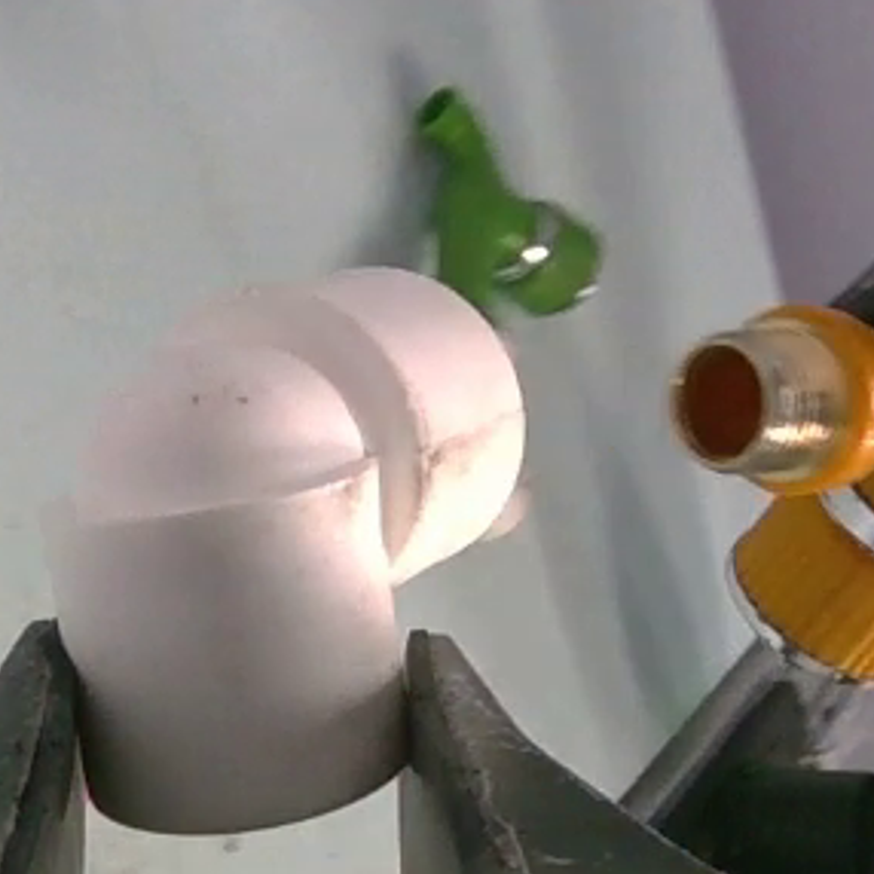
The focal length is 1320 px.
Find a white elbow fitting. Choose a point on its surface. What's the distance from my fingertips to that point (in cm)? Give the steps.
Where the fingertips would meet: at (259, 655), depth ~ 14.9 cm
White elbow fitting: at (304, 456), depth ~ 12.0 cm
Ahead = object depth - fingertip depth = 12.0 - 14.9 = -2.9 cm
Right of the fingertips ~ 0.5 cm
Down from the fingertips ~ -2.1 cm
Total distance = sqrt(ahead**2 + right**2 + down**2) = sqrt((-2.9)**2 + 0.5**2 + (-2.1)**2) = 3.6 cm
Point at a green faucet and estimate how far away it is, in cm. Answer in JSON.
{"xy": [517, 252], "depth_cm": 46.1}
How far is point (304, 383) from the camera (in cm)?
12.5
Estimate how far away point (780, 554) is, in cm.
24.0
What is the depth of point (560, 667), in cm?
50.5
